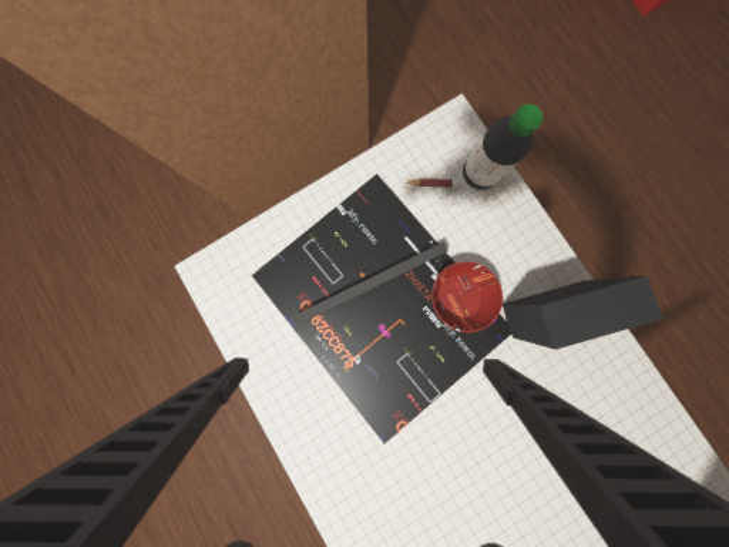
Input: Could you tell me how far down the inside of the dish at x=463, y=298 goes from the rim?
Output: about 3 cm
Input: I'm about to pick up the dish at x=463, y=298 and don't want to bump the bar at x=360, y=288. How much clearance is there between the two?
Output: about 2 cm
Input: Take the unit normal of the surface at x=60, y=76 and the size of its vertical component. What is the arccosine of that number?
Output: about 90°
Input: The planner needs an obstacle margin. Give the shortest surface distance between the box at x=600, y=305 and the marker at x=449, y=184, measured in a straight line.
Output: about 19 cm
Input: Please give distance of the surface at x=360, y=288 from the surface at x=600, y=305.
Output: about 29 cm
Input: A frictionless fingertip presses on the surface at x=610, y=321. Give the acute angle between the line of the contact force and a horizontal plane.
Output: about 90°
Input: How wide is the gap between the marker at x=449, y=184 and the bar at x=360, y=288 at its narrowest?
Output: about 9 cm
